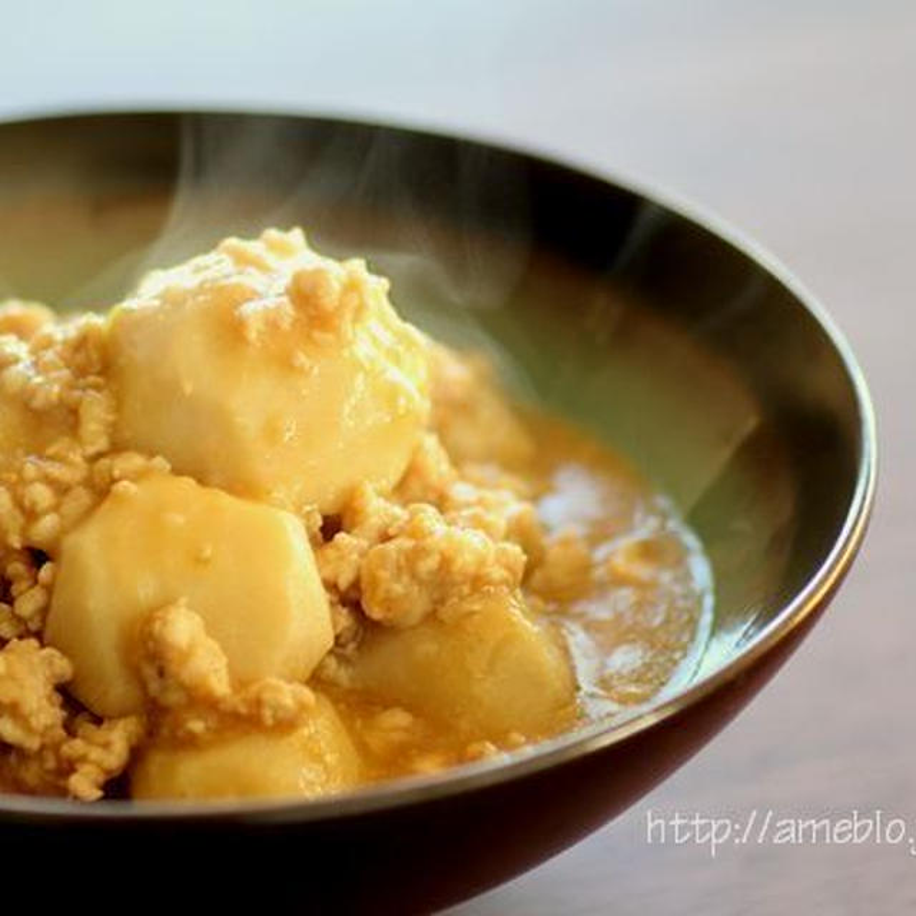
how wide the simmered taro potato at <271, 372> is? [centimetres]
Around 4.5 cm
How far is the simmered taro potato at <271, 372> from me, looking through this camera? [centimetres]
Around 37.1 cm
